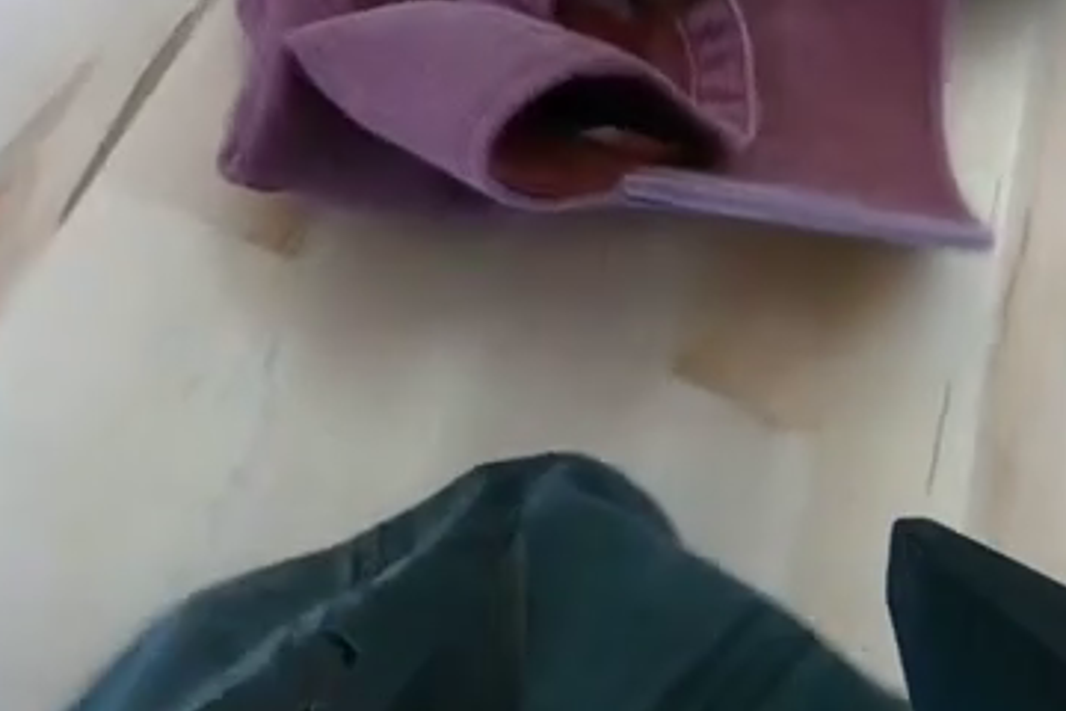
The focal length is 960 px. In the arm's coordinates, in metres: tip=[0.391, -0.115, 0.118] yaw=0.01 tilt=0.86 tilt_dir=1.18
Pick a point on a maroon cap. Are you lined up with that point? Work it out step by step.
Maroon cap: at (451, 25)
Where the gripper would land if lowered straight down: (481, 675)
Error right in the picture ~ -0.031 m
Error up in the picture ~ 0.097 m
Picture right, in the arm's axes = (cos(yaw), sin(yaw)) = (cos(0.01), sin(0.01)) = (1.000, 0.010)
Picture up, in the arm's axes = (-sin(yaw), cos(yaw)) = (-0.010, 1.000)
Move = error right * picture right + error up * picture up = -0.031 * (1.000, 0.010) + 0.097 * (-0.010, 1.000) = (-0.032, 0.097) m
Goal = tip + move = (0.391, -0.115) + (-0.032, 0.097) = (0.359, -0.018) m
Length of the move = sqrt((-0.032)**2 + 0.097**2) = 0.102 m
Lined up (within 0.02 m)? 0.102 >= 0.02, so no
